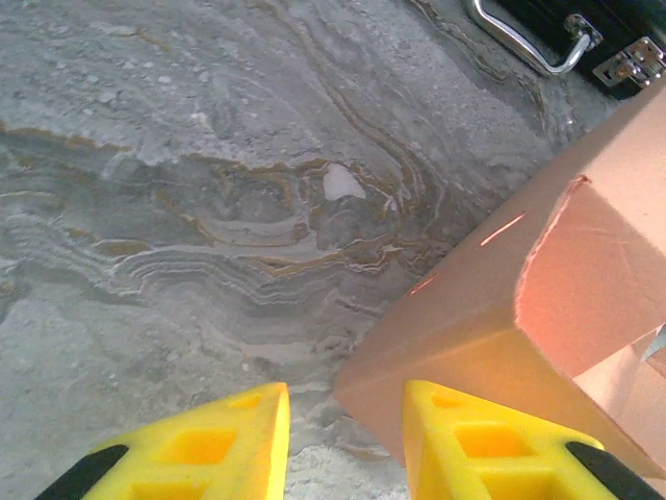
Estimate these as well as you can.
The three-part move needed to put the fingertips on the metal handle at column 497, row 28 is 0.107 m right, 0.090 m up and 0.252 m forward.
